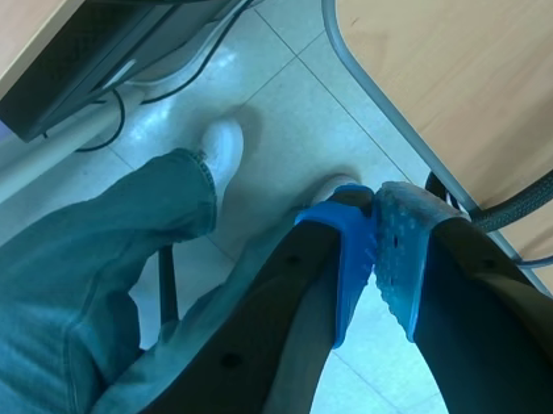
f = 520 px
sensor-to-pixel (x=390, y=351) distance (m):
1.201
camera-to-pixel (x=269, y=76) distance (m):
0.996
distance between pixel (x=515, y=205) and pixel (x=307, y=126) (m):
0.756
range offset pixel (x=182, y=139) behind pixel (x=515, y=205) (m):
0.788
